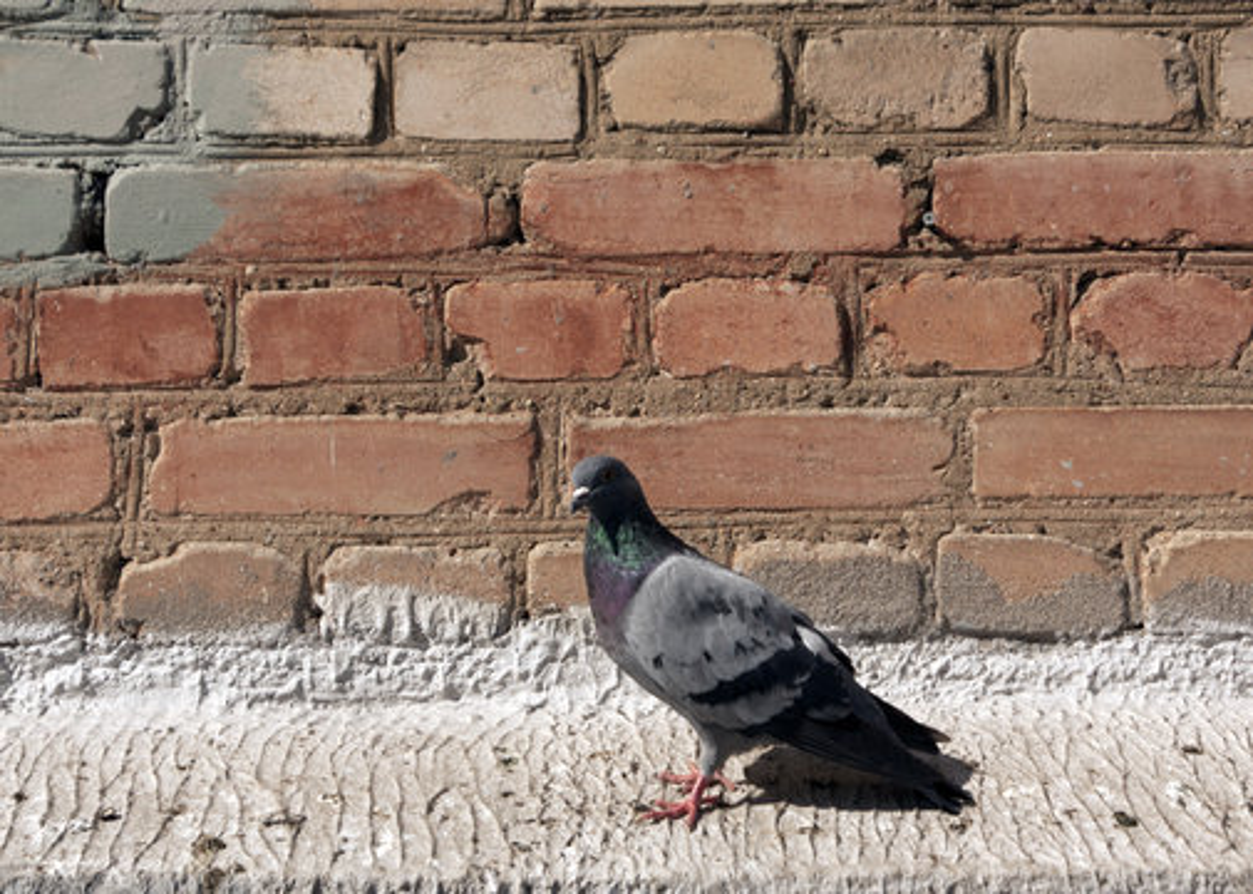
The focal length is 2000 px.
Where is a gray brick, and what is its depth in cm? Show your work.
Pixel: (839, 584)
Edge pixels: (735, 557), (921, 604)
Size in the image = sqrt((921 - 735)**2 + (604 - 557)**2) = 192 px
Physical size ~ 12.3 cm
Depth = focal length * physical size / size in the image = 2000 * 12.3 / 192 = 128.1 cm
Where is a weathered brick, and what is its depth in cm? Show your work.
Pixel: (289, 212)
Edge pixels: (105, 212), (482, 212)
Size in the image = 482 - 105 = 377 px
Physical size ~ 24.2 cm
Depth = focal length * physical size / size in the image = 2000 * 24.2 / 377 = 128.4 cm
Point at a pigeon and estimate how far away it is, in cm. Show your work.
Pixel: (730, 656)
Edge pixels: (571, 507), (958, 810)
Size in the image = sqrt((958 - 571)**2 + (810 - 507)**2) = 492 px
Physical size ~ 29.1 cm
Depth = focal length * physical size / size in the image = 2000 * 29.1 / 492 = 118.3 cm
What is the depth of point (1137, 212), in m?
1.28
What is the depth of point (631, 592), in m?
1.20
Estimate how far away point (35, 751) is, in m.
1.24
